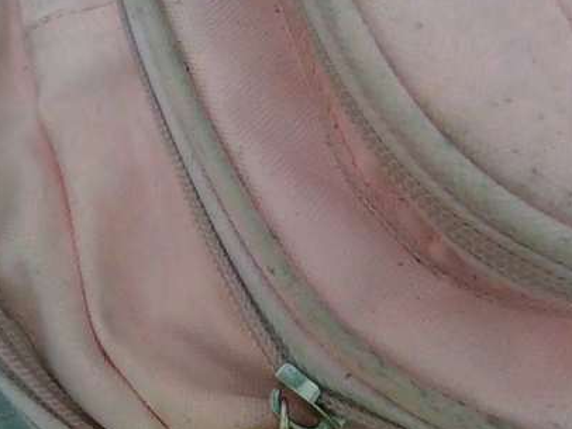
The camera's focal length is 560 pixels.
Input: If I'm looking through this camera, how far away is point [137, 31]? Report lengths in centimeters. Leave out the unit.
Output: 11.5
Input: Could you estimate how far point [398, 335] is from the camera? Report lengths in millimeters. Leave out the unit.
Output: 98
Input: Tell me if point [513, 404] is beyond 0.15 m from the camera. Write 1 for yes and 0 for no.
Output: 0
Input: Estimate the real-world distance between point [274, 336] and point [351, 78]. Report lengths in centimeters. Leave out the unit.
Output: 5.0
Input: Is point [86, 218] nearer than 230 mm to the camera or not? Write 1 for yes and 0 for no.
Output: 1
